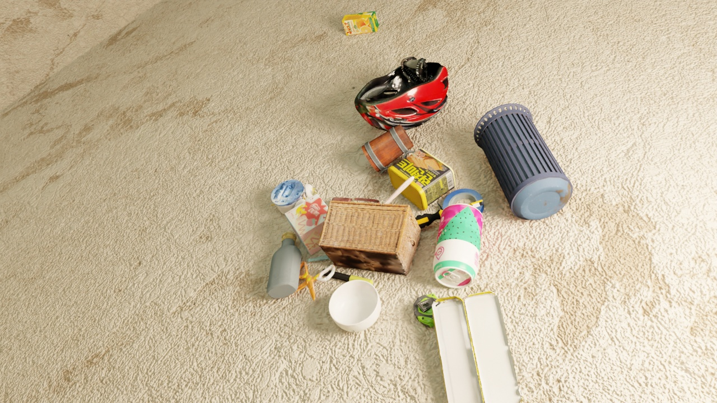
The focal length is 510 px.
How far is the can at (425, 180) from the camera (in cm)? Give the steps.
Edges: (401, 194), (443, 163)
Physical size ≈ 12.4 cm
Size in the image = √((443 - 401)² + (194 - 163)²) = 52 px
Distance = focal length · physical size / size in the image = 510 · 12.4 / 52 = 121.6 cm
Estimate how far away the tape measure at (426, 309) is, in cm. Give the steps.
Edges: (427, 294), (427, 326)
Physical size ≈ 6.2 cm
Size in the image = 326 - 294 = 32 px
Distance = focal length · physical size / size in the image = 510 · 6.2 / 32 = 98.8 cm
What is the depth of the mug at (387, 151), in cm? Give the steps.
Edges: (368, 160), (408, 137)
Physical size ≈ 11.9 cm
Size in the image = √((408 - 368)² + (160 - 137)²) = 46 px
Distance = focal length · physical size / size in the image = 510 · 11.9 / 46 = 131.9 cm
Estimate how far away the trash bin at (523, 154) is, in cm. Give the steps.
Edges: (493, 108), (551, 215)
Physical size ≈ 26.6 cm
Size in the image = √((551 - 493)² + (215 - 108)²) = 122 px
Distance = focal length · physical size / size in the image = 510 · 26.6 / 122 = 111.2 cm
